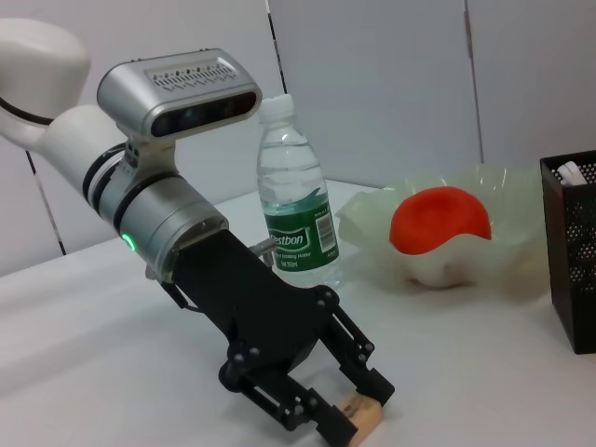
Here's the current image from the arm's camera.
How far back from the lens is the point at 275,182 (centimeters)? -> 48.2 cm
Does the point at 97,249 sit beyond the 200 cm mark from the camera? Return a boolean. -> false
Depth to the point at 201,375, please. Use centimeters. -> 42.2 cm
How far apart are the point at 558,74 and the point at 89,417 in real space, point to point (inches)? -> 19.2 in
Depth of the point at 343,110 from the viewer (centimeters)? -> 84.4 cm
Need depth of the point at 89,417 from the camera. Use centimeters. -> 40.1 cm
